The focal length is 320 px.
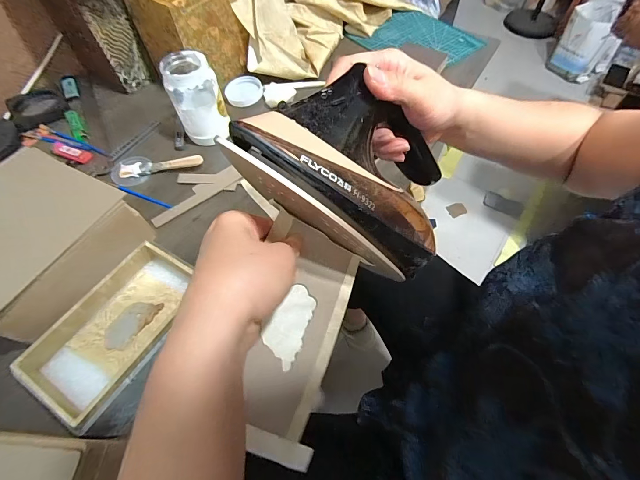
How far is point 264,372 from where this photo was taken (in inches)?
9.26

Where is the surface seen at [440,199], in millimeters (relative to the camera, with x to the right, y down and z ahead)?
(527, -172, 1388)

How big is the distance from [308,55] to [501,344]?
2.171 feet

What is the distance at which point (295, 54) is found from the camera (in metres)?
0.666

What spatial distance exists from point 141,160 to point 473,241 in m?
1.191

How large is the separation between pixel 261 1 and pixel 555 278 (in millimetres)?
653

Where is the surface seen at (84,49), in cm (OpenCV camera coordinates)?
(-48.0, -38.8, 68.1)

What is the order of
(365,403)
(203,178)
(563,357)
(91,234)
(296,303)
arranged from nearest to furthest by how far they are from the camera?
(563,357) < (296,303) < (91,234) < (365,403) < (203,178)

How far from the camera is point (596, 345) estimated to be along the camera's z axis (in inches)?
6.63

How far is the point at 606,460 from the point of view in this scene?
0.453ft

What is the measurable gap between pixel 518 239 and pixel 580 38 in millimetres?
1161

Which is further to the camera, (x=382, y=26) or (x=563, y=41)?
(x=563, y=41)

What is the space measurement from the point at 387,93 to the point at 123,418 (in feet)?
1.283

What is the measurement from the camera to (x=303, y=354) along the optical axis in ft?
0.818

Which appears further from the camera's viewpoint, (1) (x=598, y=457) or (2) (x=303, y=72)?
(2) (x=303, y=72)

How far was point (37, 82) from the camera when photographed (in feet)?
2.090

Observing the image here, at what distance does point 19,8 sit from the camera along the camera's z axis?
588 mm

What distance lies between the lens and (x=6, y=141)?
61.8cm

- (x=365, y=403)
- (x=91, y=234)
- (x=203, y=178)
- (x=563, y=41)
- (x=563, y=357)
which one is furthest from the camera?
(x=563, y=41)

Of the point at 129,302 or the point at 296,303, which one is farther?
the point at 129,302

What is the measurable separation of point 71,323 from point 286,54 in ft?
1.887

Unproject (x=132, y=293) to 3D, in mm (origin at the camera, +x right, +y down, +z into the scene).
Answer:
(-218, 63, 378)

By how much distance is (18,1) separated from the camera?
58.4 centimetres
